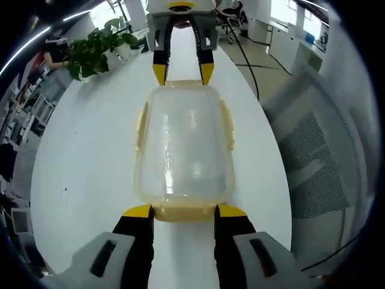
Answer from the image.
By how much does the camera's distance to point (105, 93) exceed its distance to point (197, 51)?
by 9.9 inches
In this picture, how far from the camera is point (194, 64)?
It's about 15.5 inches away.
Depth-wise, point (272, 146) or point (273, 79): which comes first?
Point (272, 146) is the nearer one.
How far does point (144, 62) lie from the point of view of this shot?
Around 18.0 inches.
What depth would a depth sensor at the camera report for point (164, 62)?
Estimated at 6.2 inches.
